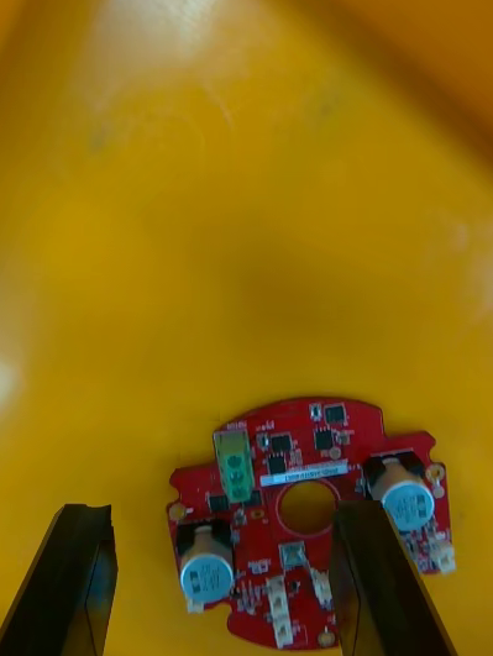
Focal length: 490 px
Compute the depth of the round red circuit board seen at x=300, y=512 in camera coordinates. In inches, please. Format: JSON Answer: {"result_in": 6.5}
Can you tell if pixel x=350, y=211 is more than 2 inches away from the camera? Format: JSON Answer: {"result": true}
Can you tell how far pixel x=303, y=536 is from the camera, in inches? Format: JSON Answer: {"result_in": 6.5}
What depth would a depth sensor at the camera report for pixel x=77, y=357, in inches? Format: JSON Answer: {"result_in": 5.7}
Could you tell me how far apart pixel x=77, y=357 and the round red circuit board seen at x=300, y=512 really are, in inches? Format: JSON Answer: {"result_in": 3.5}
Under 9.8 inches from the camera, pixel x=36, y=53? Format: JSON Answer: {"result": true}
